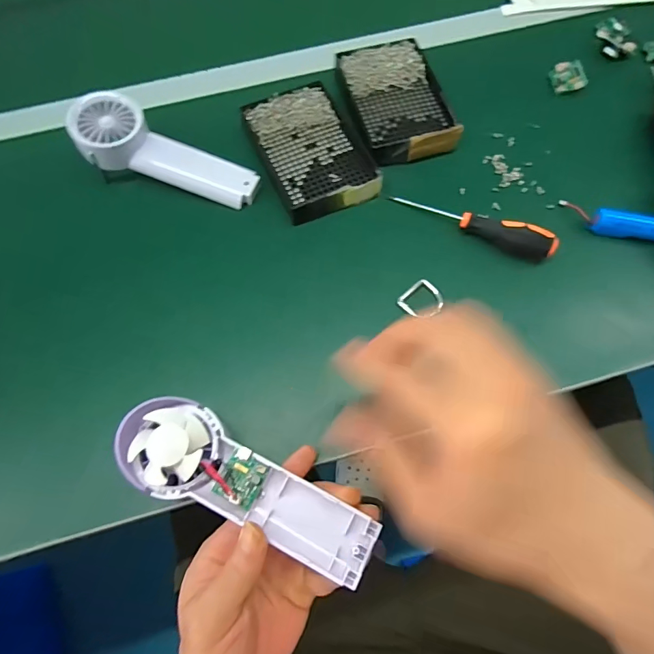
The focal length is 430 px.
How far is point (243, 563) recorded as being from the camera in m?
0.258

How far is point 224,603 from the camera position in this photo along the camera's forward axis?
255mm

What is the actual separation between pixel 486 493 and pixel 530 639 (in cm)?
29.5

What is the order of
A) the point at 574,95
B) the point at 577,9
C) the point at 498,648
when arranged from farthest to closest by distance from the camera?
the point at 577,9
the point at 574,95
the point at 498,648

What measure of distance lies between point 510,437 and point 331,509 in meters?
0.143

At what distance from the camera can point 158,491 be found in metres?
0.275

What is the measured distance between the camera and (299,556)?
10.19 inches

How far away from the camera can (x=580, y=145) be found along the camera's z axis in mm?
415

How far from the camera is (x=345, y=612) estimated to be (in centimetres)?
39.6

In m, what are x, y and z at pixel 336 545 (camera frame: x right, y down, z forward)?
(0.006, 0.139, 0.271)

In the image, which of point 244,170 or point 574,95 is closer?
point 244,170

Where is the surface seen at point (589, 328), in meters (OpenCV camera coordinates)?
(0.237, 0.002, 0.384)

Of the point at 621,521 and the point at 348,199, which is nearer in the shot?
the point at 621,521

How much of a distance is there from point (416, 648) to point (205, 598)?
0.233m

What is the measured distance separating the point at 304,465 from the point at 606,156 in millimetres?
399

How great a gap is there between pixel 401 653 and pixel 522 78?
1.918 feet

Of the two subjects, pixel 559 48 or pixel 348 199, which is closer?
pixel 348 199

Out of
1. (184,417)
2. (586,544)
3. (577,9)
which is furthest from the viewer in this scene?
(577,9)

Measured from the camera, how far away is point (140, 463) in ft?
0.914

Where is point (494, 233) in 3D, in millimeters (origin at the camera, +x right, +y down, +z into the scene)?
(145, -81, 368)

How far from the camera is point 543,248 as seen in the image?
354 mm

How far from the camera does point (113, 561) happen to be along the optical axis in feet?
2.941

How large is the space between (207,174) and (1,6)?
787mm
